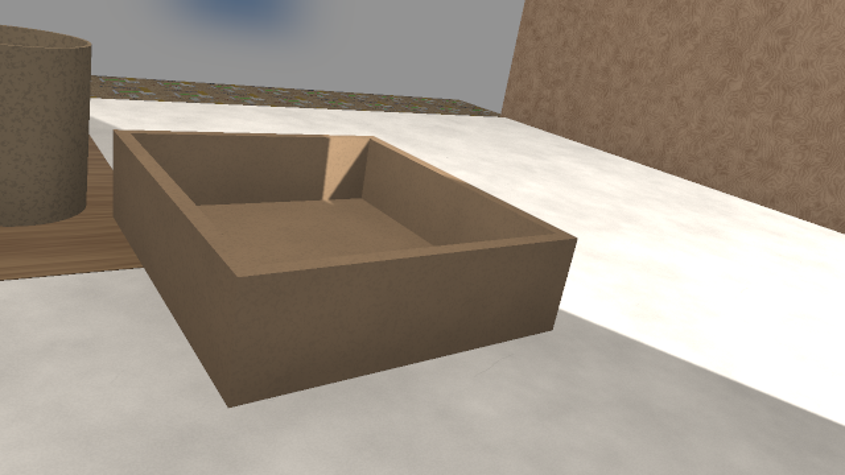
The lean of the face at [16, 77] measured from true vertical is 2 degrees.
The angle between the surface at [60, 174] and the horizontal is 87 degrees.
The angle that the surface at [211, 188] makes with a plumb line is 0 degrees.
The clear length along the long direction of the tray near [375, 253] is 19.5 cm.
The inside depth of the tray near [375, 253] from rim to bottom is 4.8 cm.
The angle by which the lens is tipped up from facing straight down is 70 degrees.
